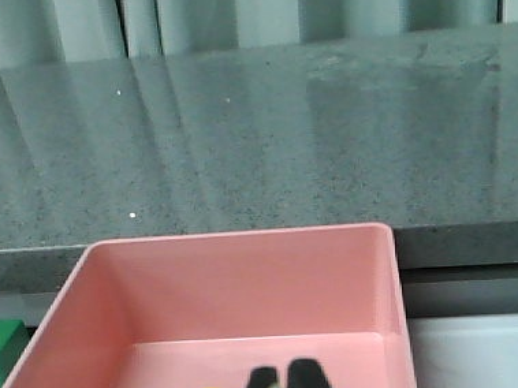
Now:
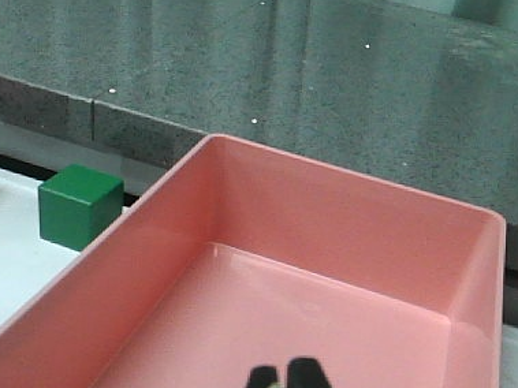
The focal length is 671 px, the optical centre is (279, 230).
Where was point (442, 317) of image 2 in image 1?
[371, 334]
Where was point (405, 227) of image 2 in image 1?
[304, 266]
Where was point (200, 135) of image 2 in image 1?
[81, 250]
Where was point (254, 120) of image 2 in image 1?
[133, 214]
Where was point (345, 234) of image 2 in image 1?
[252, 292]
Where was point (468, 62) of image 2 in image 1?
[326, 81]
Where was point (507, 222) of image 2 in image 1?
[392, 227]
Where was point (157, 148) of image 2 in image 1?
[46, 275]
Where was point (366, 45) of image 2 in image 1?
[228, 99]
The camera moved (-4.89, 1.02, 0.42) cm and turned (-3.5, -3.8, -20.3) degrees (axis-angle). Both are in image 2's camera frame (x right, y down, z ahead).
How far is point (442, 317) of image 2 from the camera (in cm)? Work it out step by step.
Match in image 1: (371, 334)
Lens distortion: small
Without the rotation = (371, 334) rotated by (3.5, 3.8, 20.3) degrees = (380, 327)
Shift in x = 380 - 442 = -62 px
Pixels from centre = 380 - 279 = 101 px
Depth = (focal length * move right - pixels from centre * move ahead) / shift = (671 * (-4.89) - 101 * 0.42) / (-62) = (-3281.19 - 42.42) / (-62) = -3323.61 / (-62) = 53.6 cm
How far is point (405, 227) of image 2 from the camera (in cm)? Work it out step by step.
Match in image 1: (304, 266)
Lens distortion: small
Without the rotation = (304, 266) rotated by (3.5, 3.8, 20.3) degrees = (341, 240)
Shift in x = 341 - 405 = -64 px
Pixels from centre = 341 - 279 = 62 px
Depth = (focal length * move right - pixels from centre * move ahead) / shift = (671 * (-4.89) - 62 * 0.42) / (-64) = (-3281.19 - 26.04) / (-64) = -3307.23 / (-64) = 51.7 cm
